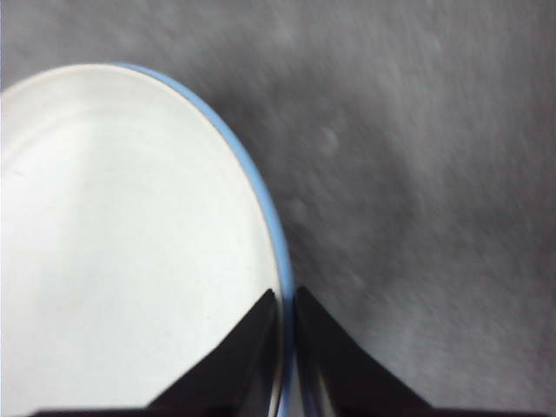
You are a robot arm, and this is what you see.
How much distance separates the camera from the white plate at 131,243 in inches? 6.5 in
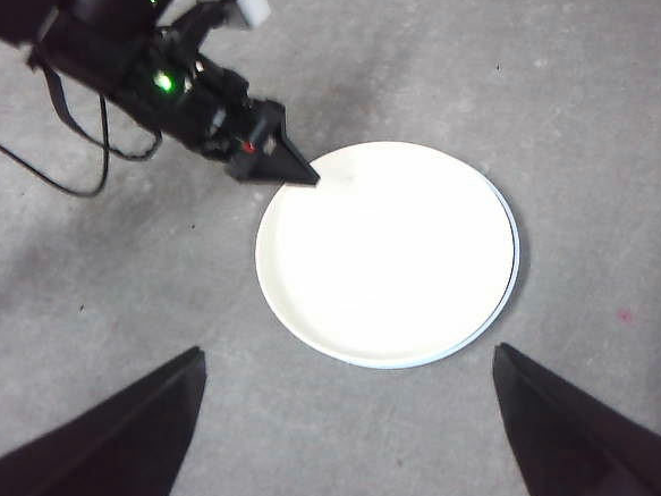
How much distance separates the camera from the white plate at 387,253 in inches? 16.8 in
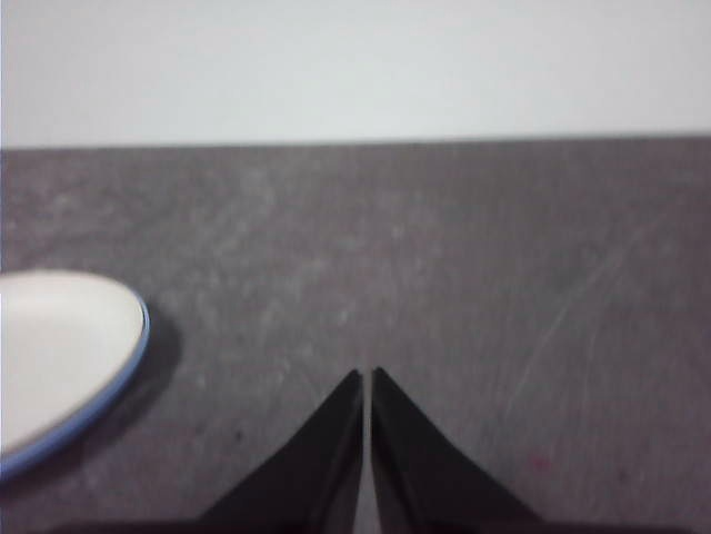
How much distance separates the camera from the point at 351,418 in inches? 3.8 in
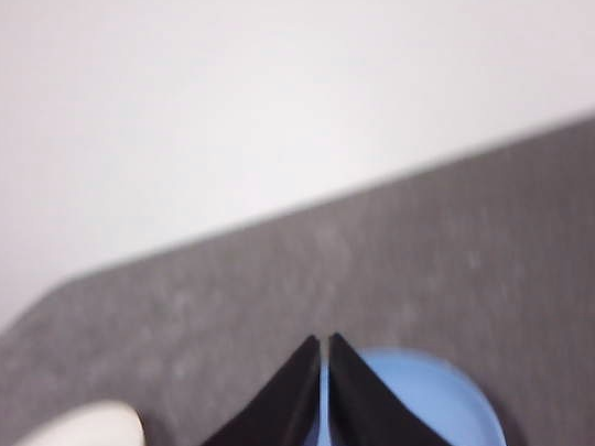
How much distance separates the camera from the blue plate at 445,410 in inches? 12.8 in
